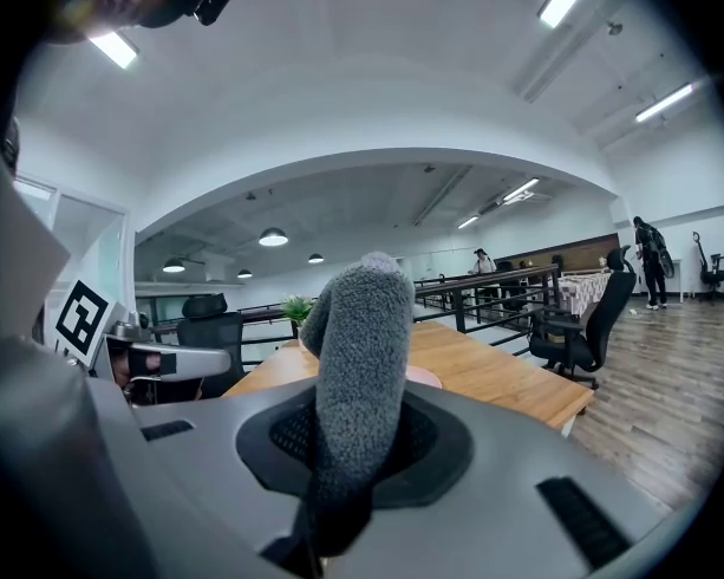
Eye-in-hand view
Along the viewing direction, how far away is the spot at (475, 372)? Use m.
Around 0.472 m.
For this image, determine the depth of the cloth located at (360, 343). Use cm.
I'd estimate 6.8 cm.
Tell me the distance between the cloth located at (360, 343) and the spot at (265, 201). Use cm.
It comes to 408.4 cm.
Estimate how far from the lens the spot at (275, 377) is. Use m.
Roughly 0.633 m from the viewpoint.
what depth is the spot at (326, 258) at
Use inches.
211.2 in or so.
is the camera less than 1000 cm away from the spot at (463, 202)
yes
